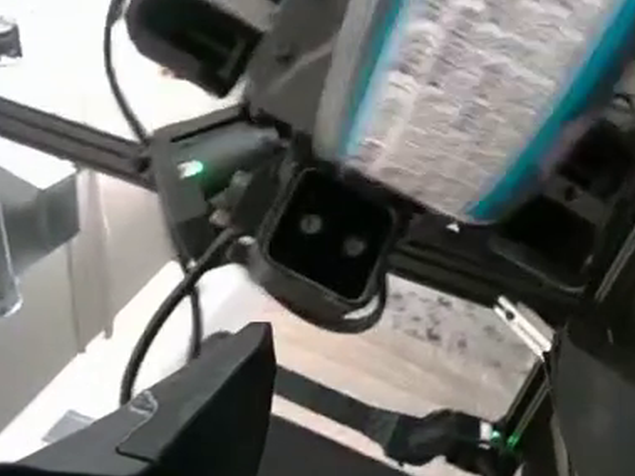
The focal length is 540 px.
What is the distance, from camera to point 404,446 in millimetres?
620

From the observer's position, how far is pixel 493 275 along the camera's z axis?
524mm

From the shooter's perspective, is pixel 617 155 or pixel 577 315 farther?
pixel 577 315

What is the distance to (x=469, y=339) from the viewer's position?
266.0 cm

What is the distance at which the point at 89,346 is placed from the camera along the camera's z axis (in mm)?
3488

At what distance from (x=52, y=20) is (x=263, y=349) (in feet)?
9.513

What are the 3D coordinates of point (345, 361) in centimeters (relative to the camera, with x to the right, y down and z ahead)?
(14.9, 61.6, 271.3)

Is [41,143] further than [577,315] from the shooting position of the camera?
Yes

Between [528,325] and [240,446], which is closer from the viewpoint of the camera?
[240,446]

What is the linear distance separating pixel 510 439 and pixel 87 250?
3.224 metres

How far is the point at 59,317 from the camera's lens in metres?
3.358

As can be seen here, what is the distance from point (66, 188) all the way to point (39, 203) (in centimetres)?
17.5

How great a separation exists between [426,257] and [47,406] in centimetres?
321.7

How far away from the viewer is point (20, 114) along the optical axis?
0.596 metres

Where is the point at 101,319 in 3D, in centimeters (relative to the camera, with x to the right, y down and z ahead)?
(-133.6, 51.0, 352.3)

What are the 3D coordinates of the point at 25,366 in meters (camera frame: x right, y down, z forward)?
(-1.622, 0.721, 3.181)

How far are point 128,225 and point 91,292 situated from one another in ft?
1.544

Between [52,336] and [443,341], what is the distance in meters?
2.270

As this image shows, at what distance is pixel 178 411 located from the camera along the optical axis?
0.071m

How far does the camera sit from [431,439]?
2.021 feet

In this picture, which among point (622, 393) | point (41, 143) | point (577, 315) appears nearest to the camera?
point (622, 393)

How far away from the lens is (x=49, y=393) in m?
3.234

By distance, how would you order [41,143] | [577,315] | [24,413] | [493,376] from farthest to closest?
[24,413]
[493,376]
[41,143]
[577,315]
